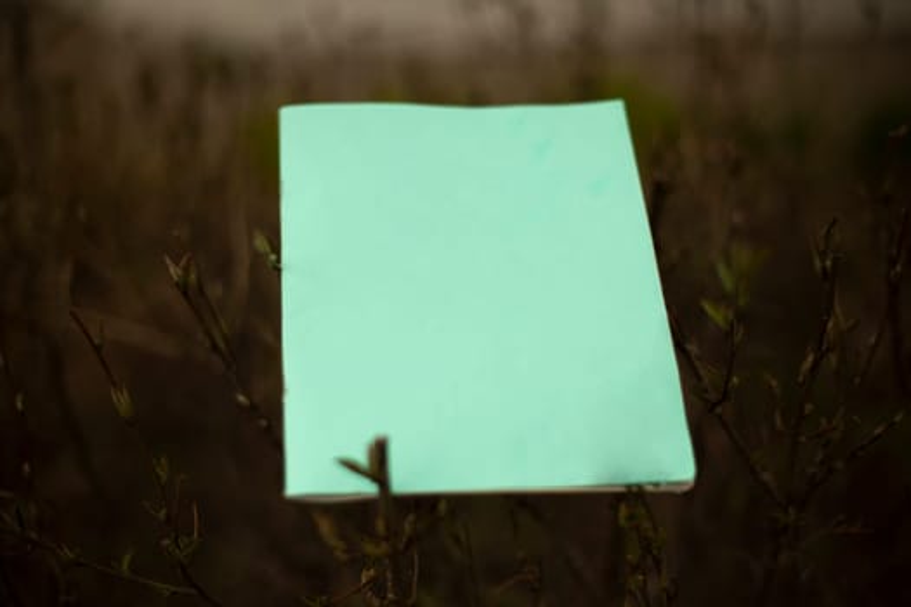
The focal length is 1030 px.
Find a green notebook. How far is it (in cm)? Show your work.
Pixel: (474, 302)
Endpoints: (283, 108), (651, 486)
Size in pixels = √((651 − 283)² + (486 − 108)²) = 528 px
Real size ≈ 20.5 cm
Depth = focal length × real size / size in pixels = 1030 × 20.5 / 528 = 40.0 cm
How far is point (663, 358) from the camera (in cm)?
39.5
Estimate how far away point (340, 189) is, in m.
0.42
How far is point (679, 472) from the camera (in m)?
0.38
